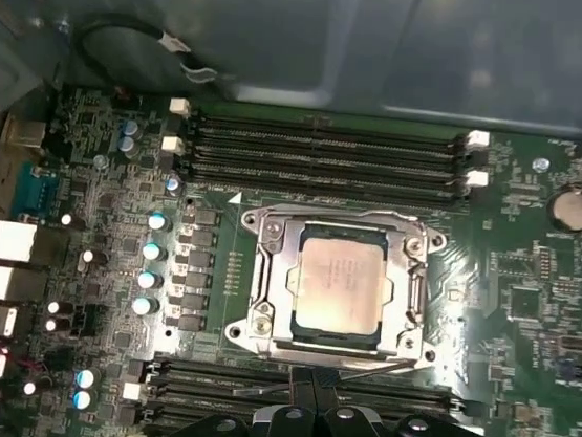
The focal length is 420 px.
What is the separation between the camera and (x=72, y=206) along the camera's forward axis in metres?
0.214

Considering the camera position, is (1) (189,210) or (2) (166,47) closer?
(2) (166,47)

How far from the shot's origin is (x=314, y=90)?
0.709 ft

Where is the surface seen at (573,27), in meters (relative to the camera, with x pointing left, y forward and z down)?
(-0.099, 0.147, -0.067)

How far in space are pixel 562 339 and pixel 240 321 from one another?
157 millimetres

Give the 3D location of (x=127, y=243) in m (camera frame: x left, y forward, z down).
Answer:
(0.083, 0.209, 0.013)

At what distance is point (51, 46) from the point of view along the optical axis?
0.578 ft

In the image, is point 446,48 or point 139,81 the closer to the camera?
point 446,48

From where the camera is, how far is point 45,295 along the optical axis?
0.670 ft

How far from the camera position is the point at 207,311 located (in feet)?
0.668

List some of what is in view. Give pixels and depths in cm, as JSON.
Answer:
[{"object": "cpu", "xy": [339, 285], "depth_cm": 19.9}, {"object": "green motherboard", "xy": [520, 285], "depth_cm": 20.8}]

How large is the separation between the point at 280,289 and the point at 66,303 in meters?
0.105

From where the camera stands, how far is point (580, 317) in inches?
8.07

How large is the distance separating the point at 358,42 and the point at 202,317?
0.469 ft

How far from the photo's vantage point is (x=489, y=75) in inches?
7.13

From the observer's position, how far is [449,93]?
19.9 cm

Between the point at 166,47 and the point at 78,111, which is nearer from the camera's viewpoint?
the point at 166,47

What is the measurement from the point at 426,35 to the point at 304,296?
123 millimetres
